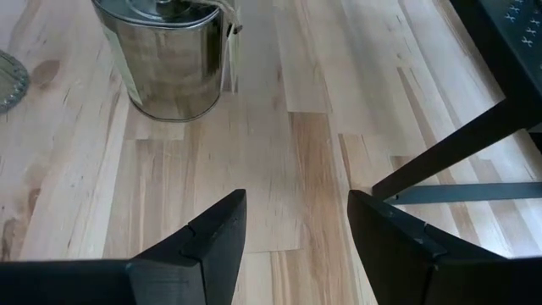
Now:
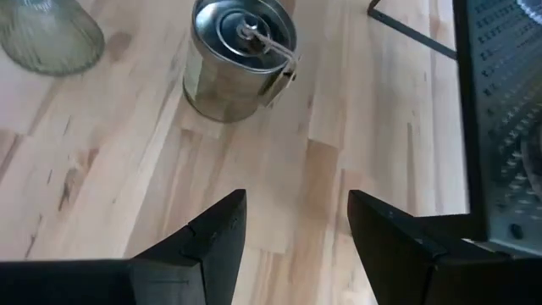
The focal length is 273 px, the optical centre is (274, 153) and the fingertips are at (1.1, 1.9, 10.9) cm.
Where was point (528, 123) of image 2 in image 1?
out of view
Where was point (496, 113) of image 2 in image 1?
out of view
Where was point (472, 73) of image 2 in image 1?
out of view
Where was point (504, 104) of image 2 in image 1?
out of view
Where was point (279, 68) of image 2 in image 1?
[211, 18]
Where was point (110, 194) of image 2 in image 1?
[63, 236]
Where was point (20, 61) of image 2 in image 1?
out of view
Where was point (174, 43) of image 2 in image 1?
[108, 57]
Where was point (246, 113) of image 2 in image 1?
[206, 103]
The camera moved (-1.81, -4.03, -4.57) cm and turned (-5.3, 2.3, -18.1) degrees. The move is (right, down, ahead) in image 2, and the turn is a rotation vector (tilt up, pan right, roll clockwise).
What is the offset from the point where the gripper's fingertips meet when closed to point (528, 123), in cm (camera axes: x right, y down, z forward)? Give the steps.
Same point in image 1: out of view, so can't triangulate
Depth ~ 19.7 cm
Right of the camera ~ 18.5 cm
Down from the camera ~ -2.2 cm
From the fingertips = (right, down, depth) - fingertips = (18.5, -2.2, 19.7) - (1.1, 1.9, 10.9) = (17.4, -4.1, 8.8) cm
Is that point where the fingertips would close? no
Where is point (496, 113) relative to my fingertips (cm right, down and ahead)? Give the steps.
Same point in image 1: out of view, so can't triangulate
Depth ~ 18.7 cm
Right of the camera ~ 15.4 cm
Down from the camera ~ -2.8 cm
From the fingertips = (right, down, depth) - fingertips = (15.4, -2.8, 18.7) - (1.1, 1.9, 10.9) = (14.3, -4.7, 7.8) cm
Is that point where the fingertips would close? no
